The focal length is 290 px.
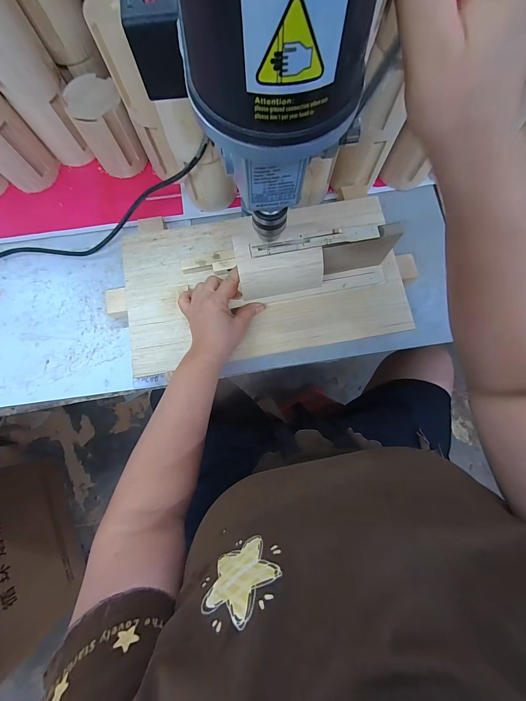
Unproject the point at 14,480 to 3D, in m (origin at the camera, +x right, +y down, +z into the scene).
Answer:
(-0.715, 0.375, 0.841)

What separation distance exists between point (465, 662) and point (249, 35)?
10.56 inches

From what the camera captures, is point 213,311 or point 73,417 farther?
point 73,417

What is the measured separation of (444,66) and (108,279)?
453 millimetres

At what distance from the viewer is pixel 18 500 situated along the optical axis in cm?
83.8

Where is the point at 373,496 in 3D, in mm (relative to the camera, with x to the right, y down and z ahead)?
(80, 105, 211)

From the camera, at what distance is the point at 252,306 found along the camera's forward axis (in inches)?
15.19

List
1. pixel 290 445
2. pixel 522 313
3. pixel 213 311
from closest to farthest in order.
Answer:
pixel 522 313, pixel 213 311, pixel 290 445

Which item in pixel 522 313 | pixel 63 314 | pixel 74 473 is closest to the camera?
pixel 522 313

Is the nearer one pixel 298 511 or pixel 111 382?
pixel 298 511

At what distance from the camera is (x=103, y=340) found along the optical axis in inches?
17.03

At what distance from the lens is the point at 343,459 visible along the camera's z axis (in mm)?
258

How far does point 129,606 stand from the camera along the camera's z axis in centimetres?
19.4

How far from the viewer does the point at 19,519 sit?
826mm

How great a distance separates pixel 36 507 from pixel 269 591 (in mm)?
1071

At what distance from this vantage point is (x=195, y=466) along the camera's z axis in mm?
314

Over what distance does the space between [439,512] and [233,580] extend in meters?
0.137

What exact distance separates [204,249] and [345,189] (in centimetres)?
23.6

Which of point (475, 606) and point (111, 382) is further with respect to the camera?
point (111, 382)

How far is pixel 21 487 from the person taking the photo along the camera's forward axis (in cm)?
86.0

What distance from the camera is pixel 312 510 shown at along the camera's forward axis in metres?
0.207

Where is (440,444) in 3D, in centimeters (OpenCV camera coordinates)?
(28.0, 14.8, 46.1)
